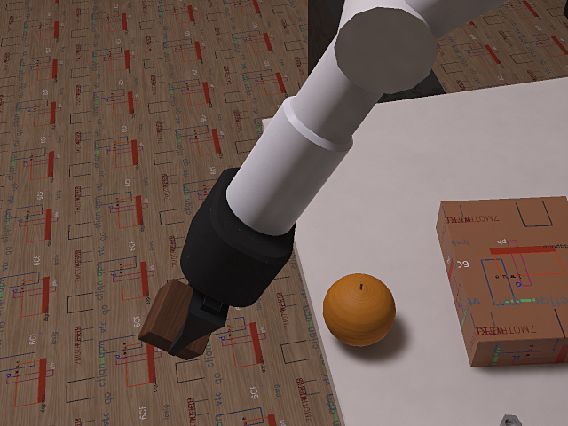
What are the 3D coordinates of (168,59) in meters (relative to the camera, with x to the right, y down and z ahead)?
(-0.417, -0.554, 2.627)

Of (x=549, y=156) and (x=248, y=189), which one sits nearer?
(x=248, y=189)

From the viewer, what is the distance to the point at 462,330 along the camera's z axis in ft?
2.754

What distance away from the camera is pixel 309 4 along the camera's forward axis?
2.233 meters

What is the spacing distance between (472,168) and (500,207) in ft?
0.448

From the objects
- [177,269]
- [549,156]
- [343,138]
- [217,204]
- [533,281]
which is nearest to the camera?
[343,138]

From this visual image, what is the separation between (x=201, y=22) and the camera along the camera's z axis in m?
2.789

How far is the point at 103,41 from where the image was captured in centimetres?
271.5

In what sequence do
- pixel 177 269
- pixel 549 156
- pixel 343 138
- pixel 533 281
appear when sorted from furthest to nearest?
pixel 177 269 > pixel 549 156 > pixel 533 281 > pixel 343 138

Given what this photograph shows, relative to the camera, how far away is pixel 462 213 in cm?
90.6

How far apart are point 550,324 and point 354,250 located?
0.256 m

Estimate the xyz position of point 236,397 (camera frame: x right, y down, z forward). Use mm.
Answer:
(-110, 425, 1686)

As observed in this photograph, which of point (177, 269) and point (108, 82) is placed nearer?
point (177, 269)

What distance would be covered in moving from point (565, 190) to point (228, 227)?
27.47 inches

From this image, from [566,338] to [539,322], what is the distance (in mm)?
32

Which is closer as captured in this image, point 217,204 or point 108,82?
point 217,204

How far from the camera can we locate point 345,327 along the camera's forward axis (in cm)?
79.1

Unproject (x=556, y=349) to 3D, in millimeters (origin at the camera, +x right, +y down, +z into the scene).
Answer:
(295, 148, 793)

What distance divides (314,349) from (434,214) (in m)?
0.870

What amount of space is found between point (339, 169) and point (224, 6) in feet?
6.551

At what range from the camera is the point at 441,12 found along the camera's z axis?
353 mm

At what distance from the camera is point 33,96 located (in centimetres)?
249.1

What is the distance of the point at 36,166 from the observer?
2.245m
